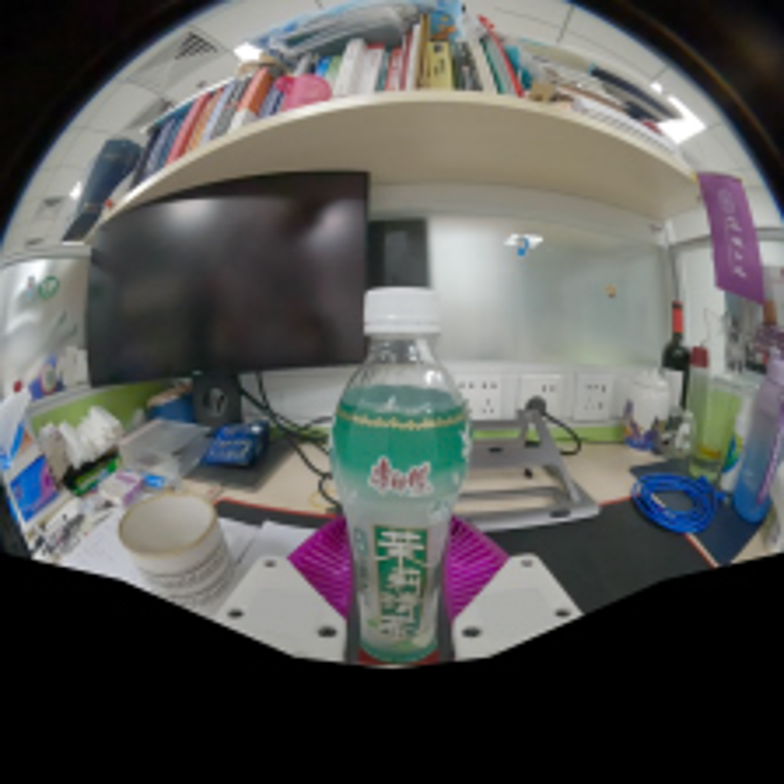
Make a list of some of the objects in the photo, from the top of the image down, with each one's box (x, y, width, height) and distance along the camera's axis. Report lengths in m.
black monitor: [88, 172, 280, 213], 0.396 m
white power socket: [455, 374, 45, 46], 0.497 m
white power socket: [574, 374, 38, 50], 0.473 m
white power socket: [518, 374, 52, 42], 0.480 m
gray laptop stand: [458, 410, 140, 122], 0.308 m
blue snack packet: [203, 420, 67, 46], 0.427 m
white ceramic mug: [119, 494, 115, 118], 0.188 m

